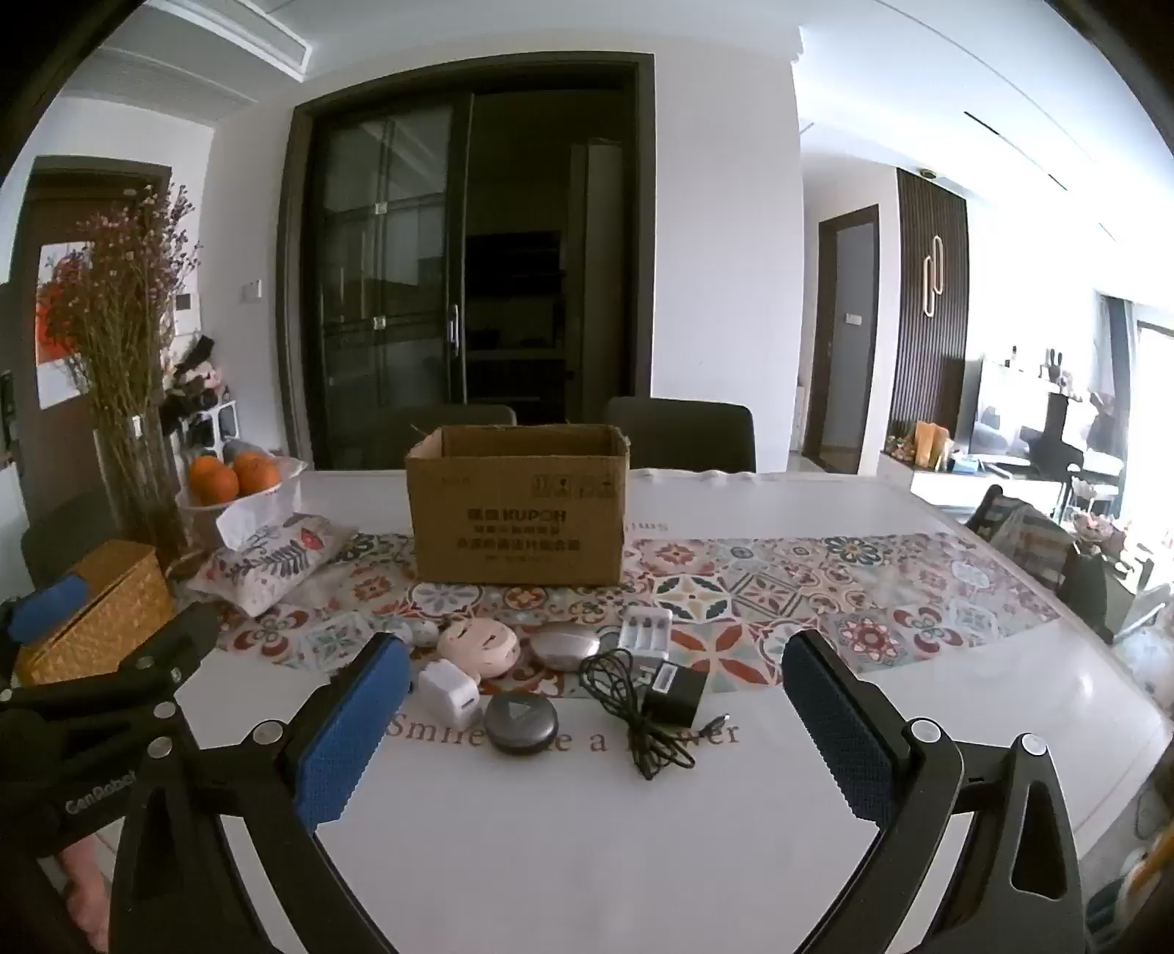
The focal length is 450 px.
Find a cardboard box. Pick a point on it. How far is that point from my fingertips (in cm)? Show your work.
Where the fingertips would meet: pixel (597, 630), depth ≈ 12.9 cm
Cardboard box: pixel (507, 505), depth ≈ 44.5 cm
Ahead = object depth - fingertip depth = 44.5 - 12.9 = 31.6 cm
Right of the fingertips ≈ -8.7 cm
Down from the fingertips ≈ -3.7 cm
Total distance = √(ahead² + right² + down²) = √(31.6² + (-8.7)² + (-3.7)²) = 33.0 cm
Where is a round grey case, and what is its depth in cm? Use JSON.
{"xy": [519, 720], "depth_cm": 28.9}
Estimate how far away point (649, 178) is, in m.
1.308
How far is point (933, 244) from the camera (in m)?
1.884
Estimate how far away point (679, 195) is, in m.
1.336
